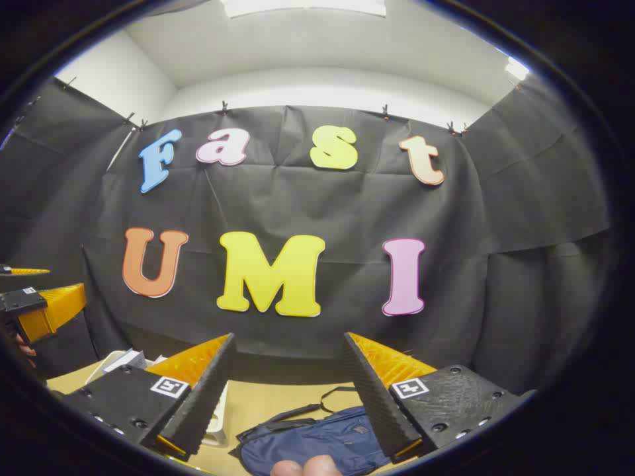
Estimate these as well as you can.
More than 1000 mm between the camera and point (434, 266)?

no

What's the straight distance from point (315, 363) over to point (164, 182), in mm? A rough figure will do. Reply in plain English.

Around 1016 mm.

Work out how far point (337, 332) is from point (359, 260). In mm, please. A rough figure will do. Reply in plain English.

Roughly 290 mm.

